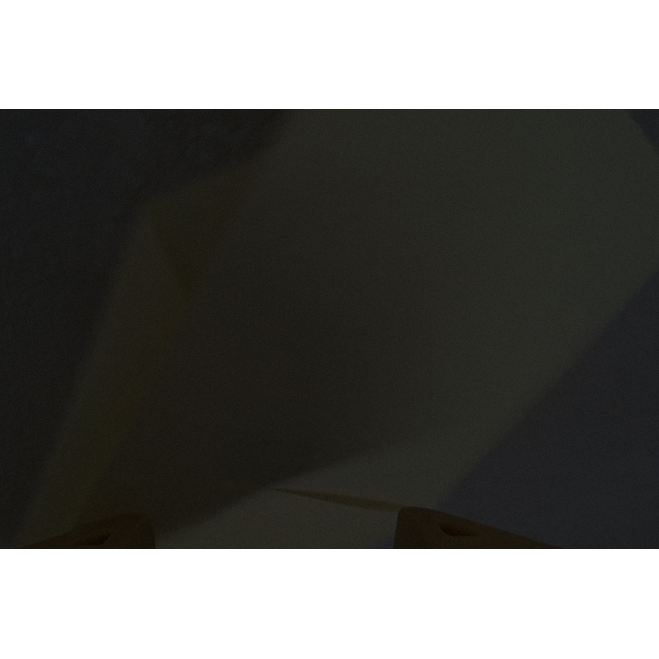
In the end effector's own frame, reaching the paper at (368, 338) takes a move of 0.9 in right, 1.0 in up and 1.4 in forward.
